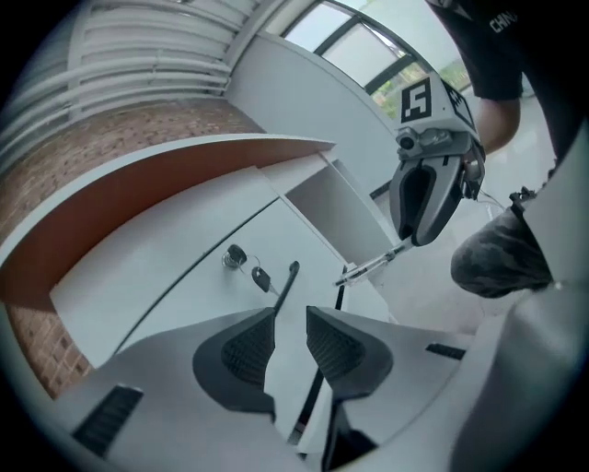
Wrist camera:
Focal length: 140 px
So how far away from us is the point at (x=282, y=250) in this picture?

approx. 21.1 cm

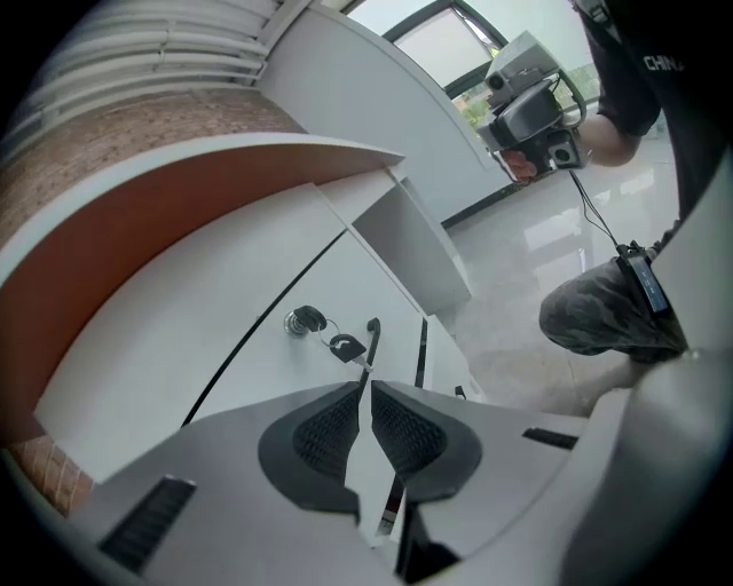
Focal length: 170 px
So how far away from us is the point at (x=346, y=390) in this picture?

approx. 9.2 cm

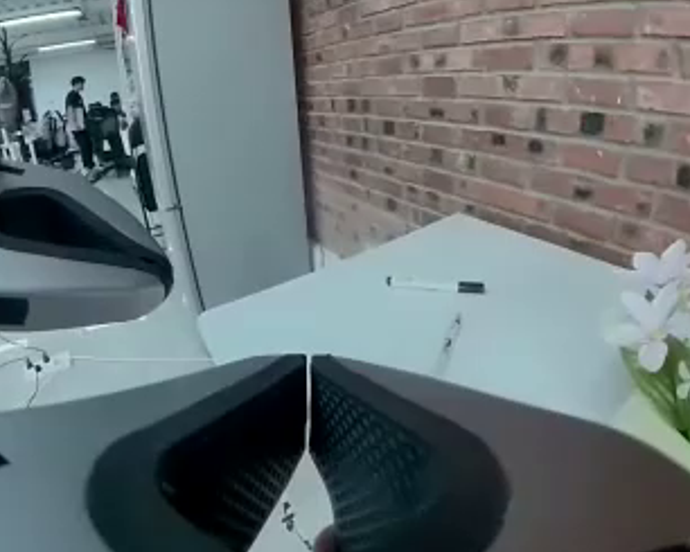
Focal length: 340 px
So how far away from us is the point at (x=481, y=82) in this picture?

approx. 65.6 cm

